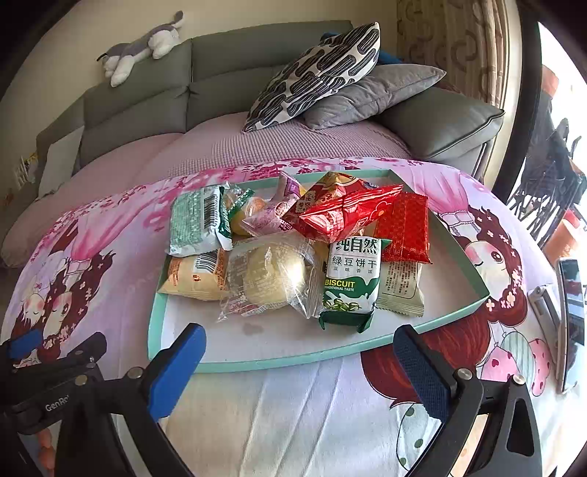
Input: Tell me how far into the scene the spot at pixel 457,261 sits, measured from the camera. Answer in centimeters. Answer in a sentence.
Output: The camera is 19.1 centimeters from the spot at pixel 457,261.
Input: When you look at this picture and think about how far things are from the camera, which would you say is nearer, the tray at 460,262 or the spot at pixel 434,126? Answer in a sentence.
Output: The closer one is the tray at 460,262.
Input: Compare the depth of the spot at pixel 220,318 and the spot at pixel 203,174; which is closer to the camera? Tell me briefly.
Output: The spot at pixel 220,318.
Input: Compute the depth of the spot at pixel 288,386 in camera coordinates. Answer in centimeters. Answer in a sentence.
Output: That's 14.5 centimeters.
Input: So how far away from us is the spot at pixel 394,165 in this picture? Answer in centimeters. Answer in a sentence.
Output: I'd say 36.0 centimeters.
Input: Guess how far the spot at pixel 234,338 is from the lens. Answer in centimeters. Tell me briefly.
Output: 17.1 centimeters.
